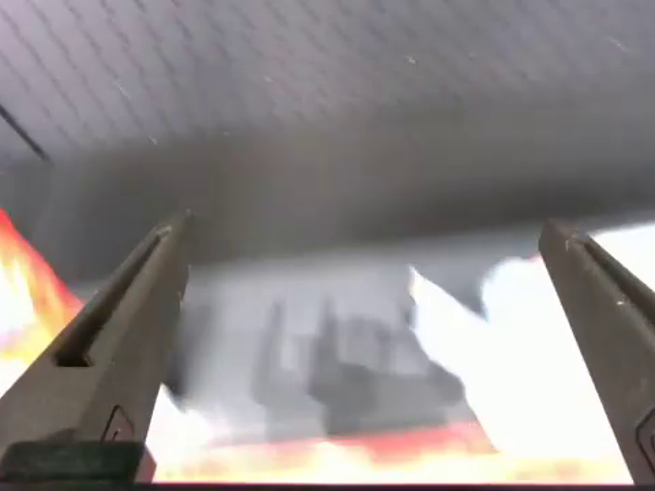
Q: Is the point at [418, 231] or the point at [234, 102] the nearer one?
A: The point at [418, 231].
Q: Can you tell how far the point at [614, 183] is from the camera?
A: About 0.371 meters.
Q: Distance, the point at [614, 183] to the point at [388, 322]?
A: About 0.231 meters.
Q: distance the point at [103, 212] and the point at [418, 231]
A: About 0.288 meters.
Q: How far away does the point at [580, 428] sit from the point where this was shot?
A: About 0.271 meters.
